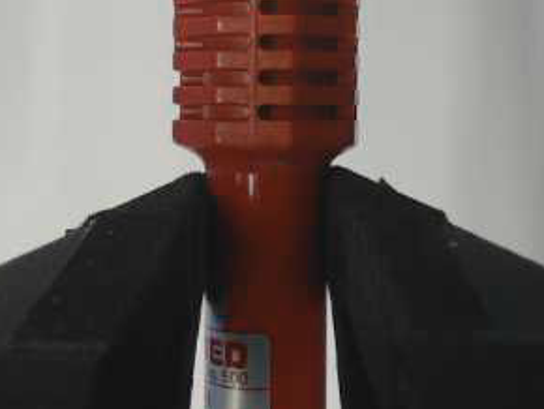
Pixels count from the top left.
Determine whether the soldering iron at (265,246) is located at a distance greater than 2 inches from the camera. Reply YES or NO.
YES
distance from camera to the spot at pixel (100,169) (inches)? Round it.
10 inches
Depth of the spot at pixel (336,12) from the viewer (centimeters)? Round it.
15 centimeters
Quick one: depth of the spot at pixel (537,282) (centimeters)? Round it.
10 centimeters
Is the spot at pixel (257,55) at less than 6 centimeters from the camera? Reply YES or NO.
NO
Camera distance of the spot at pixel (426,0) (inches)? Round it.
10 inches
